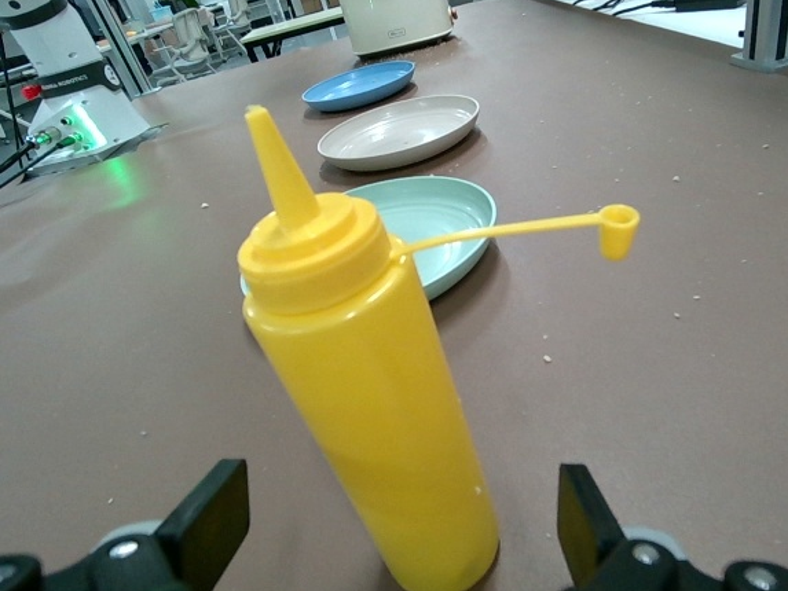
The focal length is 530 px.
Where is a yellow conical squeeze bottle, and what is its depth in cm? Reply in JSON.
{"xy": [337, 312], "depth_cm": 12.6}
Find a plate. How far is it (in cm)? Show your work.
Position in the image: (399, 134)
Edge pixels: (322, 156), (477, 111)
Apparent span = sqrt((477 - 322)^2 + (156 - 111)^2) = 161 px
Real span: about 19.0 cm
Depth = focal length * real span / apparent span = 530 * 19.0 / 161 = 62.5 cm
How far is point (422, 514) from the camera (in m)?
0.169
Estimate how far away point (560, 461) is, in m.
0.236
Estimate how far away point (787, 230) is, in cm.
33.8
